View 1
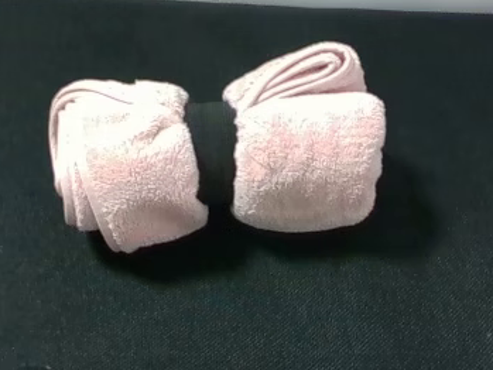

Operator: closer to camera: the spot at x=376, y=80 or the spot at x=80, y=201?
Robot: spot at x=80, y=201
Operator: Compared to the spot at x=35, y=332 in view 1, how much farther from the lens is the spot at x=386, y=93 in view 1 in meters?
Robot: 0.154
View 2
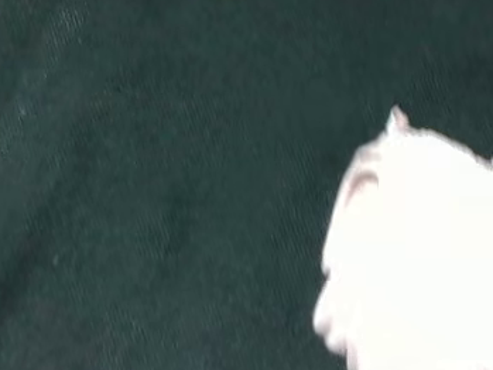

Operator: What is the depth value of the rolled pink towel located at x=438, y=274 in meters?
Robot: 0.298
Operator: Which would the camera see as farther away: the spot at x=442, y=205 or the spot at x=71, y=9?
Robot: spot at x=71, y=9
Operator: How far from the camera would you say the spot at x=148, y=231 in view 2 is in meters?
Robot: 0.375
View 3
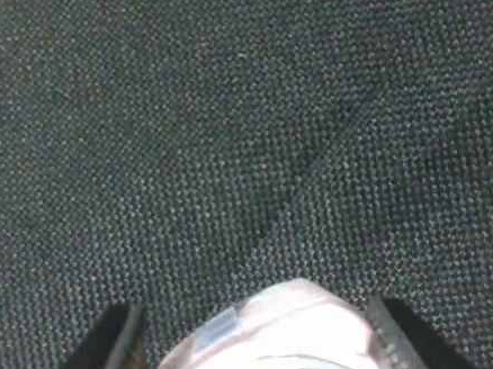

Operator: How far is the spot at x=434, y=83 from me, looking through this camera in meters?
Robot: 0.161
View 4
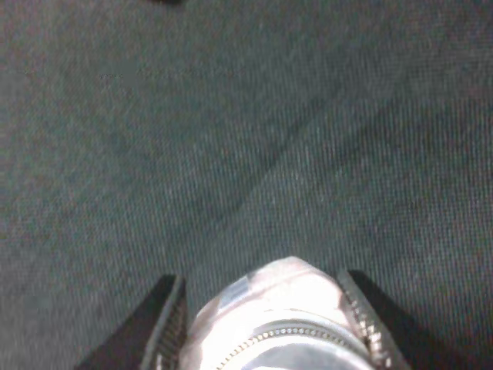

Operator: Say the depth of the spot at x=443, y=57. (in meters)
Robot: 0.196
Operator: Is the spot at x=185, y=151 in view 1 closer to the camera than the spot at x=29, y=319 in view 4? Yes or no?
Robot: No
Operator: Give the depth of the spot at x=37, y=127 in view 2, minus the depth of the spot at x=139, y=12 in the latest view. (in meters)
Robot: 0.182
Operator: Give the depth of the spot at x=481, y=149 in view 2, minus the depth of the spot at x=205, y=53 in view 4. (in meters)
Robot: 0.179
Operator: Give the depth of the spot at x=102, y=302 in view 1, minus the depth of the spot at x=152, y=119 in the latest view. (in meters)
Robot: 0.259
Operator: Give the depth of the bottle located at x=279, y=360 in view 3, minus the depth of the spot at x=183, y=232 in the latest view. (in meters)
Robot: -0.110
